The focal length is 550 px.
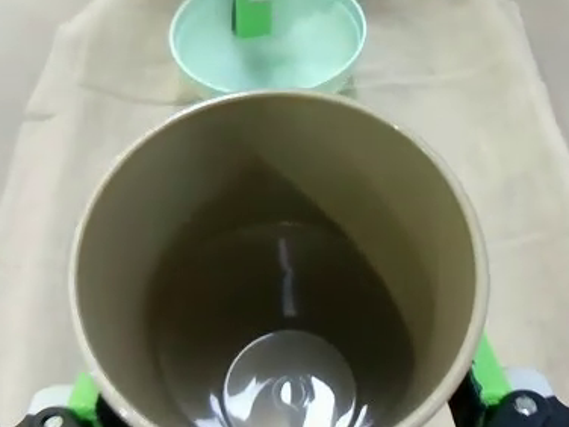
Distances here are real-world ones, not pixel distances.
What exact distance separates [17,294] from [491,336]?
25.5cm

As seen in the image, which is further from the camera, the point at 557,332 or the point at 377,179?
the point at 557,332

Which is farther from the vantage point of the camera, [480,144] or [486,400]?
[480,144]

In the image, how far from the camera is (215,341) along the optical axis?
18.0 centimetres

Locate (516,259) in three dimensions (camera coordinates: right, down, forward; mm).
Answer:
(125, 27, 279)

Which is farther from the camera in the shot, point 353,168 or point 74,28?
point 74,28

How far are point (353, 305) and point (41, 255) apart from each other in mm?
195

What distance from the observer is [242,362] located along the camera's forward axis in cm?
19.2

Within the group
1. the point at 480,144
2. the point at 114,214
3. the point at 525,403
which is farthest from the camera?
the point at 480,144

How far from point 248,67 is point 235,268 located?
0.625 ft

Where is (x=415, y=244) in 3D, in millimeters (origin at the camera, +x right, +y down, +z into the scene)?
(33, 8, 136)

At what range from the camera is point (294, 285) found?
0.596 feet

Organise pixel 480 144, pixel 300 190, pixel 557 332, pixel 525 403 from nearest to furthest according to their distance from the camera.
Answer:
1. pixel 525 403
2. pixel 300 190
3. pixel 557 332
4. pixel 480 144

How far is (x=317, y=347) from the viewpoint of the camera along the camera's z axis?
0.193m

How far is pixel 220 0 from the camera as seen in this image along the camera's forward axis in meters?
0.323

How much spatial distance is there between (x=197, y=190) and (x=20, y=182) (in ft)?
0.748

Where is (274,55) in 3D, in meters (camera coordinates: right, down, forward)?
(-0.007, -0.098, 0.331)

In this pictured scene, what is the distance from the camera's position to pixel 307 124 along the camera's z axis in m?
0.130

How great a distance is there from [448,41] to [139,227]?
0.978 ft

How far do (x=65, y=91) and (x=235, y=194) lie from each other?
0.260 meters

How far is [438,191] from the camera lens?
115 millimetres

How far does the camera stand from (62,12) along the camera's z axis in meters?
0.402

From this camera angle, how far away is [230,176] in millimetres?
144
